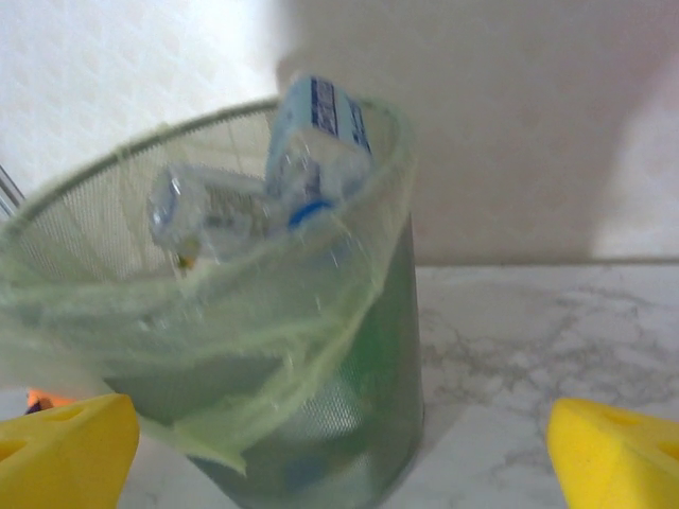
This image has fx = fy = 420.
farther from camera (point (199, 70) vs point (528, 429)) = point (199, 70)
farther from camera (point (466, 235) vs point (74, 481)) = point (466, 235)
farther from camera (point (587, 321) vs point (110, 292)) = point (587, 321)
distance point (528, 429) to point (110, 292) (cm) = 36.0
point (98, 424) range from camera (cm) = 8.1
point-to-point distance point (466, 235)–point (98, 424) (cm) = 51.8
